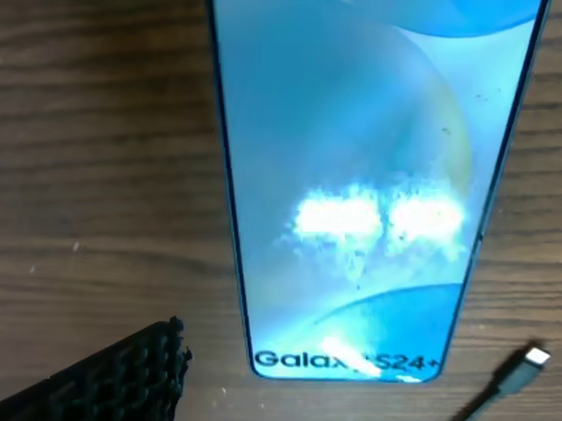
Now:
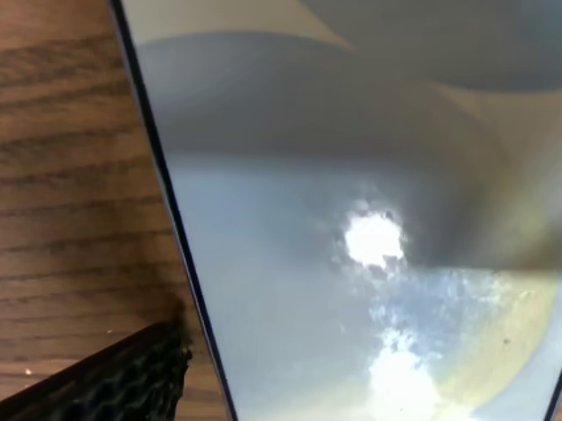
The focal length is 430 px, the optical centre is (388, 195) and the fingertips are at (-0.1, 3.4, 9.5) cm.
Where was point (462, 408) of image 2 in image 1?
[408, 270]
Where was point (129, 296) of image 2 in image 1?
[168, 182]
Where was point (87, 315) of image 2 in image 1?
[132, 197]
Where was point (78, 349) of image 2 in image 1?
[120, 226]
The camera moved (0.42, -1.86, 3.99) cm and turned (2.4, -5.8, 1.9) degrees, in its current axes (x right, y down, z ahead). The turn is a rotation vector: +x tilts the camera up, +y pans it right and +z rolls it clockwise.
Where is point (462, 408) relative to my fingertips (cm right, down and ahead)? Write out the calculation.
In image 1: (408, 270)
Lens distortion: small
Corrected for the turn = (408, 270) rotated by (-2.4, 5.8, -1.9) degrees = (455, 288)
Parallax in y = 288 − 408 = -120 px
Pixels from centre = 288 − 195 = 93 px
Depth = (focal length × move down − pixels from centre × move ahead) / parallax = (430 × (-1.86) − 93 × 3.99) / (-120) = (-799.8 − 371.07) / (-120) = -1170.87 / (-120) = 9.8 cm
Right of the camera = (x − centre x) × depth / focal length = (462 − 388) × 9.8 / 430 = 1.7 cm
Down from the camera = (y − centre y) × depth / focal length = (408 − 195) × 9.8 / 430 = 4.9 cm
From the fingertips = (right, down, depth) − fingertips = (1.7, 4.9, 9.8) − (-0.1, 3.4, 9.5) = (1.8, 1.5, 0.3) cm
Would closing now pinch that exact spot? maybe
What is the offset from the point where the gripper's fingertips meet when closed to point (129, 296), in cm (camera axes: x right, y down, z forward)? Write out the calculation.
In image 1: (168, 182)
Lens distortion: small
Corrected for the turn = (168, 182) rotated by (-2.4, 5.8, -1.9) degrees = (220, 206)
Parallax in x = 220 − 129 = 91 px
Pixels from centre = 220 − 388 = -168 px
Depth = (focal length × move right − pixels from centre × move ahead) / parallax = (430 × 0.42 − (-168) × 3.99) / 91 = (180.6 − (-670.32)) / 91 = 850.92 / 91 = 9.4 cm
Right of the camera = (x − centre x) × depth / focal length = (129 − 388) × 9.4 / 430 = -5.7 cm
Down from the camera = (y − centre y) × depth / focal length = (296 − 195) × 9.4 / 430 = 2.2 cm
From the fingertips = (right, down, depth) − fingertips = (-5.7, 2.2, 9.4) − (-0.1, 3.4, 9.5) = (-5.6, -1.2, -0.1) cm
Would closing now pinch that exact spot? no
